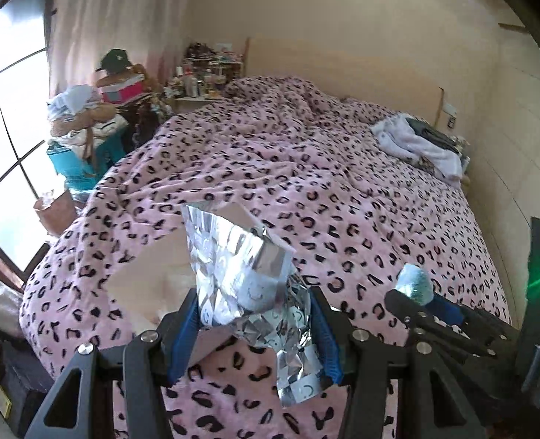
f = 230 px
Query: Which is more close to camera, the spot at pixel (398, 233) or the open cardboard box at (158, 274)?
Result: the open cardboard box at (158, 274)
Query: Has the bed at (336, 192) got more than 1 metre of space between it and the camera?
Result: no
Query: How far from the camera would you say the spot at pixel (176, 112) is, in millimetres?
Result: 1557 millimetres
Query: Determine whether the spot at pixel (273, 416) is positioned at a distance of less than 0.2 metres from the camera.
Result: no
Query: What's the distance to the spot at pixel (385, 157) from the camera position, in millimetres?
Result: 922 millimetres
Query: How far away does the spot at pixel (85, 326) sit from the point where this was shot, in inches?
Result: 11.5 inches
